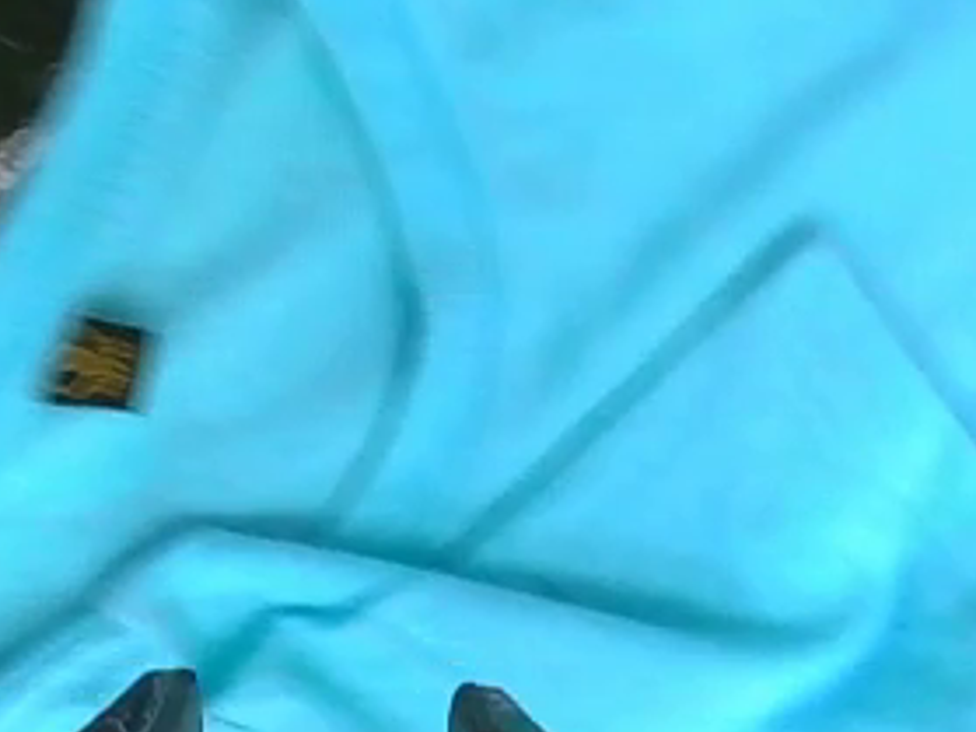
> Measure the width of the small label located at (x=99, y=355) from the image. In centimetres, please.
1.4 cm
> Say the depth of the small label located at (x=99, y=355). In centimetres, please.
23.8 cm
